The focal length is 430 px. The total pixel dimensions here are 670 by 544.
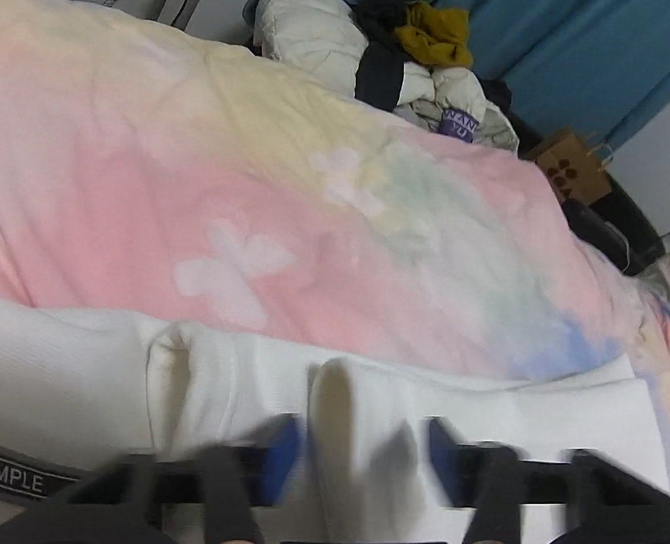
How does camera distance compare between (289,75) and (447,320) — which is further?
(289,75)

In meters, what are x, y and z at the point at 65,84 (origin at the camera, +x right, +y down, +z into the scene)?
(-0.177, -0.129, 0.225)

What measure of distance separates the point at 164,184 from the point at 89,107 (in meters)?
0.083

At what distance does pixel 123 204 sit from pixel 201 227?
0.159ft

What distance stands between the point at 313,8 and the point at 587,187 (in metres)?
1.224

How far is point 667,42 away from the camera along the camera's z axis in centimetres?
121.7

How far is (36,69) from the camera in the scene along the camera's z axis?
206mm

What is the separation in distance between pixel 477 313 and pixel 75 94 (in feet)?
1.186

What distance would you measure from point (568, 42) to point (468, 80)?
0.706 m

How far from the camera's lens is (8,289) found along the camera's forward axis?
14.9 cm

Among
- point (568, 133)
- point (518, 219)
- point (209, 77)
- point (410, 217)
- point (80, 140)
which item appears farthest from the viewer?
point (568, 133)

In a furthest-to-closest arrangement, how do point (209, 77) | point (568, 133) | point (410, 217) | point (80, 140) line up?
point (568, 133)
point (410, 217)
point (209, 77)
point (80, 140)

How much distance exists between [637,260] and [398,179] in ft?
4.269

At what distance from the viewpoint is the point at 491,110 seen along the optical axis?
1.079 m

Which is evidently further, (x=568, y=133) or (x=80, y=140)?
(x=568, y=133)

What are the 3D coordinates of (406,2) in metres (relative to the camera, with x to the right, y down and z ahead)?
(0.197, -0.820, 1.100)

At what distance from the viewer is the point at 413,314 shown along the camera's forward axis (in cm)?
31.0

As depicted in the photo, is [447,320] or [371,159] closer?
[447,320]

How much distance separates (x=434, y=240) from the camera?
0.404 metres

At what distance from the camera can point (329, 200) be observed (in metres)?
0.339

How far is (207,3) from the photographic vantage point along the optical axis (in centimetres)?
123.2

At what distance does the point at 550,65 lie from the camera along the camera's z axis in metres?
1.371

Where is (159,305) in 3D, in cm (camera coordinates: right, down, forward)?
(-8.4, 1.4, 19.4)
